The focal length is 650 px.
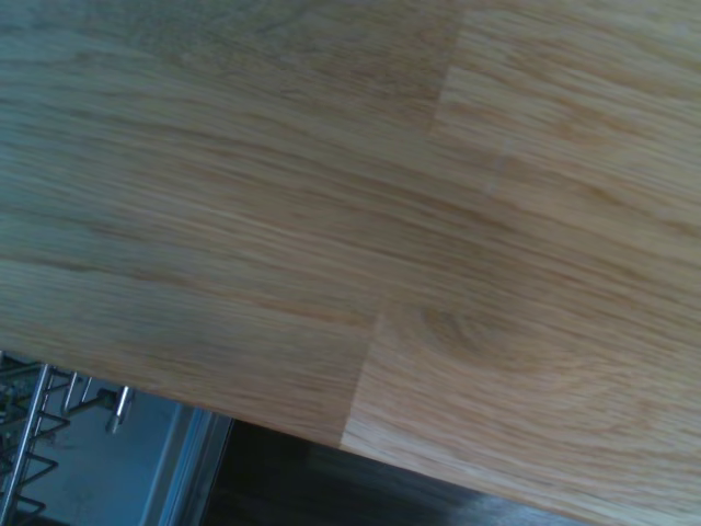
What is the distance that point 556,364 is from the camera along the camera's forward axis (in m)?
0.20

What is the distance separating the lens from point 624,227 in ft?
0.68

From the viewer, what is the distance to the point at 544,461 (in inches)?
8.04

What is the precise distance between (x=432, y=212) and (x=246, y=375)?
7.7 centimetres

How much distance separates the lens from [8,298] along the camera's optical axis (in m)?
0.20

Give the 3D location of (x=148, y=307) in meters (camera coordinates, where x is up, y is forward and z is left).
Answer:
(-0.012, 0.203, 0.065)

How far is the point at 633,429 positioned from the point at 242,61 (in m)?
0.17

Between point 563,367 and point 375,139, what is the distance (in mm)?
92

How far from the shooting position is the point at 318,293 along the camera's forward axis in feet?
0.67

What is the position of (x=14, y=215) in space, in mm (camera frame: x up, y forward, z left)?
(16, 203, 106)

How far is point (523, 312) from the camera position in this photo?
8.08 inches

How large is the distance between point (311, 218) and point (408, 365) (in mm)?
55

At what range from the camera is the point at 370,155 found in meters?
0.20

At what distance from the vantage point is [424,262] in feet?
0.67

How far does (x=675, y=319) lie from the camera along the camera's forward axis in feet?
0.68

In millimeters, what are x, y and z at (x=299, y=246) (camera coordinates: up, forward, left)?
(7, 204, 19)

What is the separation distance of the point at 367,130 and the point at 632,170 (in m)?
0.08
